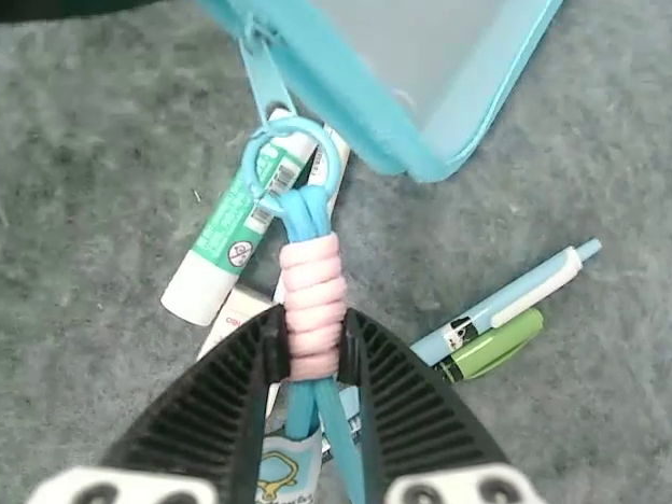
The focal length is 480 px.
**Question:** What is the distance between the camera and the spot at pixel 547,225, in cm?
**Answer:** That's 20.0cm.

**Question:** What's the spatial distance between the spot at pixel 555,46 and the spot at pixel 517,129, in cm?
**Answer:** About 3.6cm apart.

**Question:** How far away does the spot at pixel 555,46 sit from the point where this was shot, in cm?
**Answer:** Around 19.3cm.

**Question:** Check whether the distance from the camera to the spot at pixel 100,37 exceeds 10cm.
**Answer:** Yep.

